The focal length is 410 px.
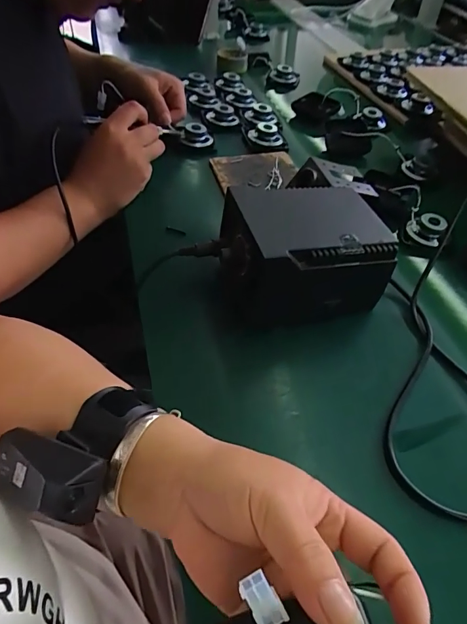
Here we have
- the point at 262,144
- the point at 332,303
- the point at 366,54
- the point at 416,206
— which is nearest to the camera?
the point at 332,303

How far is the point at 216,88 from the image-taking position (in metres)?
0.790

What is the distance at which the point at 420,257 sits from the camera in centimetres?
50.3

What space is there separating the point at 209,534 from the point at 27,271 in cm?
35.3

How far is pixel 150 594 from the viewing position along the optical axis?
1.352 feet

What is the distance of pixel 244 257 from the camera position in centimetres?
37.7

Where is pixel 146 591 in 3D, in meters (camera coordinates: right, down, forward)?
(-0.086, 0.278, 0.413)

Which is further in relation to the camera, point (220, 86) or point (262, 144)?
point (220, 86)

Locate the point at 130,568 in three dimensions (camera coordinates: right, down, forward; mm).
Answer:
(-105, 260, 422)

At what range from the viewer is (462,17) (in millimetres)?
1029

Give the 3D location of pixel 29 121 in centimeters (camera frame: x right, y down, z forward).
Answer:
(-22.2, -20.8, 45.2)

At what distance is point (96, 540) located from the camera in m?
0.428

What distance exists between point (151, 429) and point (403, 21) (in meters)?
1.521

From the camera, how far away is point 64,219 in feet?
1.598

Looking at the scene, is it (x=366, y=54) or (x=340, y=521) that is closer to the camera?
(x=340, y=521)

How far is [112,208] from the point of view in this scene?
562 mm

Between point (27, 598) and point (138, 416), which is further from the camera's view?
point (138, 416)

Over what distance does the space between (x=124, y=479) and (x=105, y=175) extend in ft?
1.336

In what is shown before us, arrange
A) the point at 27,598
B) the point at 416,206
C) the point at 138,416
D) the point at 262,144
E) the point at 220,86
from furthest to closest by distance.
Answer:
the point at 220,86
the point at 262,144
the point at 416,206
the point at 138,416
the point at 27,598

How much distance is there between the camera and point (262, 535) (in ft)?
0.598

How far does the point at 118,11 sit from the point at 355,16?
659 mm

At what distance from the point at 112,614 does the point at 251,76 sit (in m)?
0.926

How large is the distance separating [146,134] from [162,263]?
0.208 metres
